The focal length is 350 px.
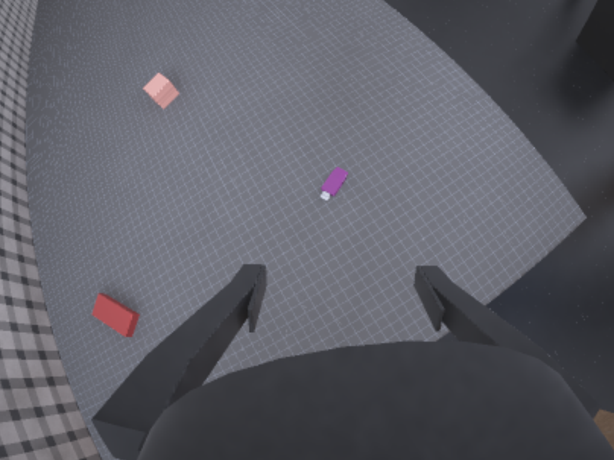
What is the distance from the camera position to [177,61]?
42.4 centimetres

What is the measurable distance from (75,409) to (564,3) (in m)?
2.777

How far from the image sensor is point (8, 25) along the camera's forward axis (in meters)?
0.652

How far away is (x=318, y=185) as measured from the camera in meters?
0.336

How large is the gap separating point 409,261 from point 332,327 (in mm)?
90

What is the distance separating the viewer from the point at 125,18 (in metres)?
0.491

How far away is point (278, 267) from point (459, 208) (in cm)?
17.8

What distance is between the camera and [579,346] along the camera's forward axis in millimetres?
1003

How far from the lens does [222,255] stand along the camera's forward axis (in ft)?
1.096

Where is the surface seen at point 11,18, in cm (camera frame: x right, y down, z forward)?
(-94.5, -65.2, 67.5)

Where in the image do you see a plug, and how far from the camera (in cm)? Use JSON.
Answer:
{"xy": [333, 182], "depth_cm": 32.8}

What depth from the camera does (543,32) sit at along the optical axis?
1385 mm

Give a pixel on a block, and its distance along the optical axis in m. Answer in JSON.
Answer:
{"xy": [116, 315], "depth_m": 0.323}

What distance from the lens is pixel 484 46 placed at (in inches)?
55.66

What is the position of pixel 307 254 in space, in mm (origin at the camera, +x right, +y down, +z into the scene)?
(1, 22, 320)

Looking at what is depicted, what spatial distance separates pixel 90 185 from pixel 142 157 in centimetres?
8.7
